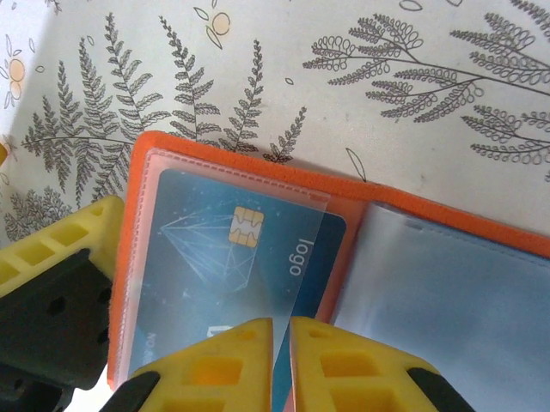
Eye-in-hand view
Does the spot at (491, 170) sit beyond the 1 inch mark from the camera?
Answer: yes
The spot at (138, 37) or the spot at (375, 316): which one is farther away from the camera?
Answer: spot at (138, 37)
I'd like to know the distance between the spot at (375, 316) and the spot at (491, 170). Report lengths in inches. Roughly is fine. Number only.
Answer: 2
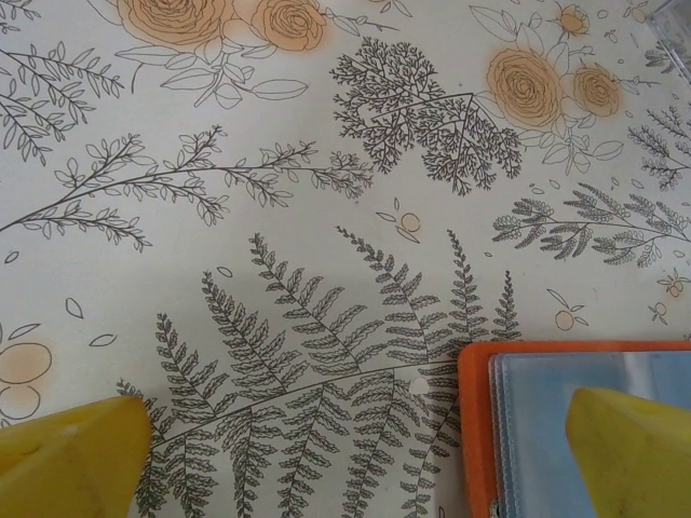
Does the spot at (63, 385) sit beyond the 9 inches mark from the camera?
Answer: no
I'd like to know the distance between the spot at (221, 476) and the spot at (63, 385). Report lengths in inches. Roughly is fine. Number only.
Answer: 2
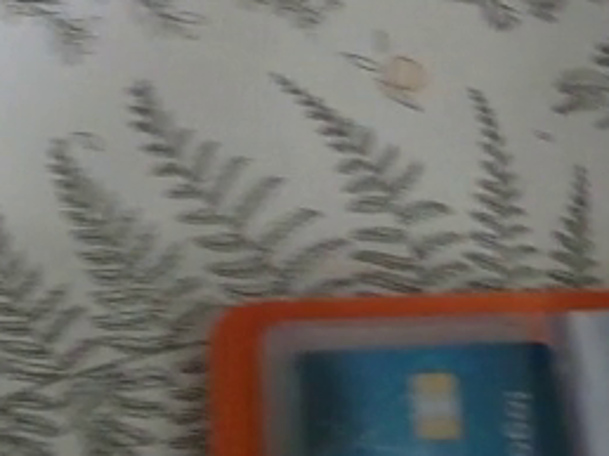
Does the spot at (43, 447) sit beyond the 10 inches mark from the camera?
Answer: no
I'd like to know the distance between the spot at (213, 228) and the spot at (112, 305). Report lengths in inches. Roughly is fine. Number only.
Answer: 1
